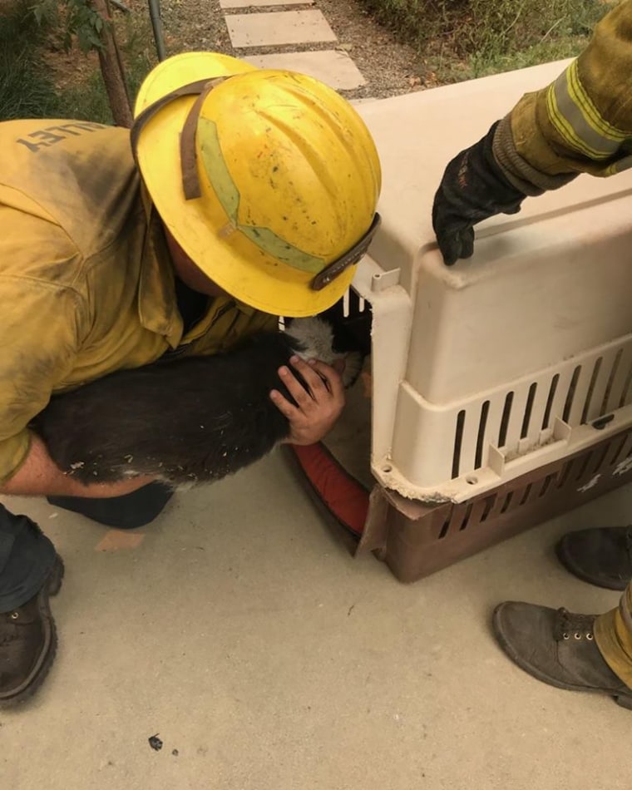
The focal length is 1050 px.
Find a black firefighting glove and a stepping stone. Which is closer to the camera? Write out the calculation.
Black firefighting glove: at (471, 198), depth ≈ 126.3 cm
Stepping stone: at (316, 66), depth ≈ 324.1 cm
Depths: 126.3 < 324.1
Answer: black firefighting glove
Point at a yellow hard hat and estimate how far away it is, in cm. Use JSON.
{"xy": [259, 177], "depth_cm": 123.6}
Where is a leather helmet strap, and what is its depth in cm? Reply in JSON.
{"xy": [185, 132], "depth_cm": 127.1}
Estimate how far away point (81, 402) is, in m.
1.433
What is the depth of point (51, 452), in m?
1.439
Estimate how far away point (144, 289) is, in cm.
138.3
